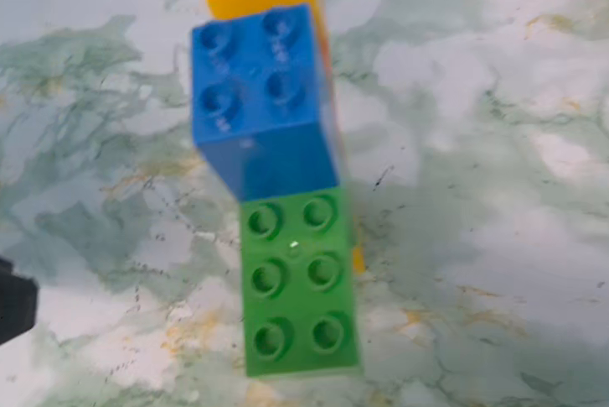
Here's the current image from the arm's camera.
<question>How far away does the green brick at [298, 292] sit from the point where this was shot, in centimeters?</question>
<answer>The green brick at [298, 292] has a depth from the camera of 15.5 centimeters.</answer>
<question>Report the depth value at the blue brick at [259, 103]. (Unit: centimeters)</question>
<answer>In this image, the depth of the blue brick at [259, 103] is roughly 13.4 centimeters.</answer>
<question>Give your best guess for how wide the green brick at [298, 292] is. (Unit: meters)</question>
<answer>The width across the green brick at [298, 292] works out to 0.031 meters.</answer>
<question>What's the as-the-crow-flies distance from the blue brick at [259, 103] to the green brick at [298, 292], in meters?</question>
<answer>The green brick at [298, 292] lies at a distance from the blue brick at [259, 103] of about 0.050 meters.</answer>
